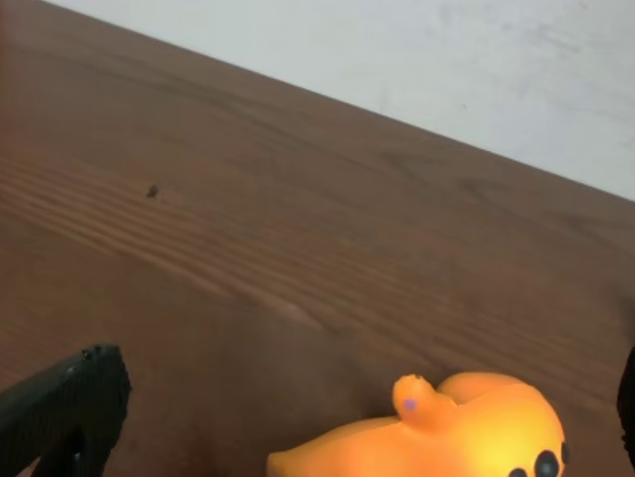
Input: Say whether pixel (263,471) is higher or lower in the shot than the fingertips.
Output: lower
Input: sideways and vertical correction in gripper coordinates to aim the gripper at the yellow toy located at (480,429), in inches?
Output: right 1.9, down 4.3
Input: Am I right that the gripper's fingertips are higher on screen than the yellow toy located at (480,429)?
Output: yes
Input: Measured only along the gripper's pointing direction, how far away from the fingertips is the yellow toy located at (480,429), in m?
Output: 0.077
